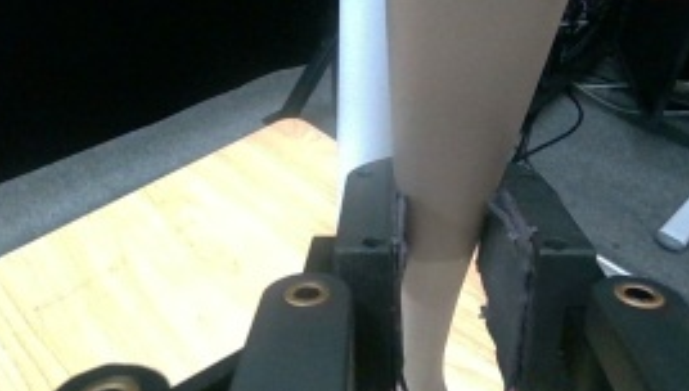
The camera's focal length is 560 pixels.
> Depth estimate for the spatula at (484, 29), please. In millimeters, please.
Looks like 65 mm.
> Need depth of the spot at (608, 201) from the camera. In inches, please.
The camera is 56.6 in from the spot at (608, 201).
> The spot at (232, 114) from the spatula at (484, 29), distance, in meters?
Straight line: 1.691 m.
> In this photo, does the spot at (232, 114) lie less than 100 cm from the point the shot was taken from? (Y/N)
N
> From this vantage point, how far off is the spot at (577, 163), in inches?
The camera is 61.7 in from the spot at (577, 163).
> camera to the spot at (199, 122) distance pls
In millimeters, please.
1673 mm, roughly.
